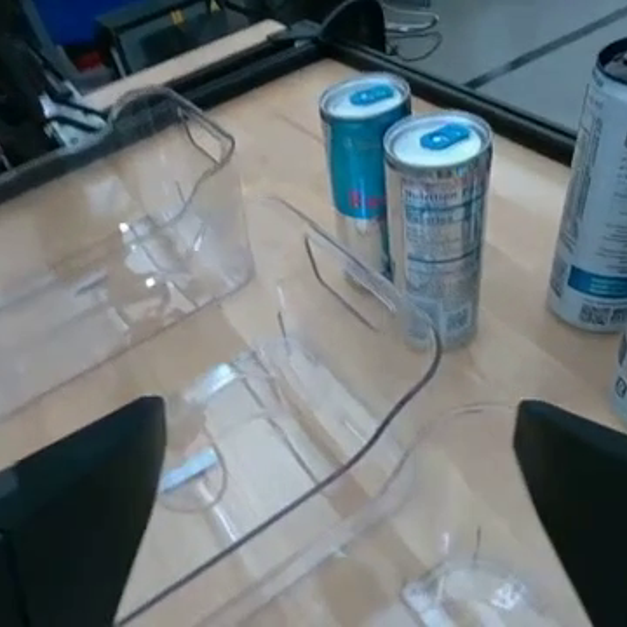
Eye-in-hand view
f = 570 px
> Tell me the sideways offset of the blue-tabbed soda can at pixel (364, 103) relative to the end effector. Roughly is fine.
3 centimeters right
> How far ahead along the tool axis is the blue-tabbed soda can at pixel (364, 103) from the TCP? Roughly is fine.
24 centimeters
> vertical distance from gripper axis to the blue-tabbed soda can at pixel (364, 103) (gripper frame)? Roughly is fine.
6 centimeters up
